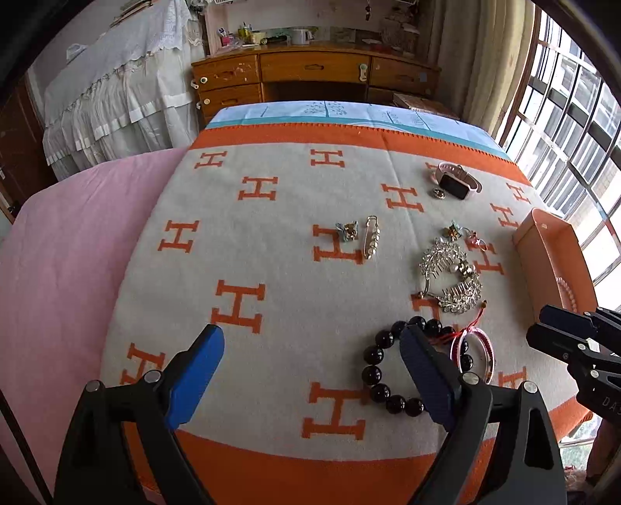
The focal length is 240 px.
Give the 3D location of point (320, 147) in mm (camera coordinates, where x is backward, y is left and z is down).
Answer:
(-322, -17, -170)

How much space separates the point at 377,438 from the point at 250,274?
0.17 m

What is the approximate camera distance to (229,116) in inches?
16.09

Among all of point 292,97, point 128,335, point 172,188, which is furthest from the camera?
point 292,97

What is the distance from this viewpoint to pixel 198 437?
134 mm

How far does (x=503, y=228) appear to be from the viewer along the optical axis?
242 mm

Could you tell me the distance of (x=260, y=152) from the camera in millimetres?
317

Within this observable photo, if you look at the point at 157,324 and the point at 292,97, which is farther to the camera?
the point at 292,97

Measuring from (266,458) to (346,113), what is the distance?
526mm

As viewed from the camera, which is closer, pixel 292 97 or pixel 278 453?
pixel 278 453

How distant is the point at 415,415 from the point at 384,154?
32.5 centimetres

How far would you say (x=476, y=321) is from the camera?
17.3 cm

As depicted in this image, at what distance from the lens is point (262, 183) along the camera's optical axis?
10.92 inches

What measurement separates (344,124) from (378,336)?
355 millimetres

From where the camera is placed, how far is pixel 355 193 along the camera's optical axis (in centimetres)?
26.7

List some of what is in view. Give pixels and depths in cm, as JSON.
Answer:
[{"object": "blanket", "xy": [271, 280], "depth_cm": 20.8}]

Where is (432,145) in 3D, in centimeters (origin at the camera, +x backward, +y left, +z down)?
(-34.1, -21.5, -20.7)

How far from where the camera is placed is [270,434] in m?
0.14
